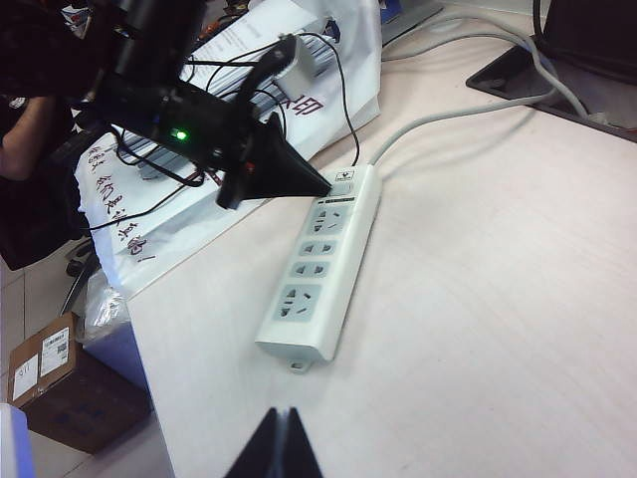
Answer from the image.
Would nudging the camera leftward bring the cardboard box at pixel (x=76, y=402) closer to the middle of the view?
yes
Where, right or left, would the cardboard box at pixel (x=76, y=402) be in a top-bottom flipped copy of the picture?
left
